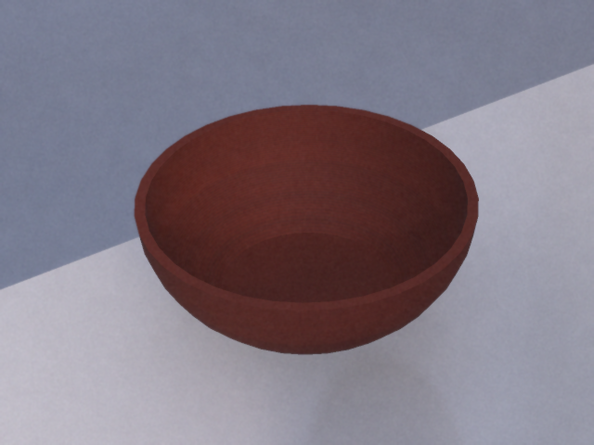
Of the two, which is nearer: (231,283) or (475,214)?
(475,214)

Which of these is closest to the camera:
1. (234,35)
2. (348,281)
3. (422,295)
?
(422,295)

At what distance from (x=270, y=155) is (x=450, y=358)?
0.283 feet

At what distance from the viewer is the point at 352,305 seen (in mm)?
363

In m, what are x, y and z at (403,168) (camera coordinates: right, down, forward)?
(0.032, -0.016, 0.430)

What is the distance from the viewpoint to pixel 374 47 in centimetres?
189.9

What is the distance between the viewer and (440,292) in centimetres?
38.4

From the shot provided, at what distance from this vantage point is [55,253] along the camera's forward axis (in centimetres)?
156.6

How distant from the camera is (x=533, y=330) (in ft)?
1.336

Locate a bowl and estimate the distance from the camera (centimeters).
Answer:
(306,225), 43.9 centimeters

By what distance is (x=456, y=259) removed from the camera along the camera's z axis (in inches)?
14.90

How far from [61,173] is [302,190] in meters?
1.274

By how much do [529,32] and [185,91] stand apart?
18.46 inches

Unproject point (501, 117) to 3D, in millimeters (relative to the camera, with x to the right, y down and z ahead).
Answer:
(70, -36, 494)

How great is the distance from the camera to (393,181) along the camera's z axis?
43.2cm

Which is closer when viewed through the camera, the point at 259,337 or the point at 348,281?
the point at 259,337

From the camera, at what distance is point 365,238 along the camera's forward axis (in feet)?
1.422

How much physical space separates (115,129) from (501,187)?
4.362ft
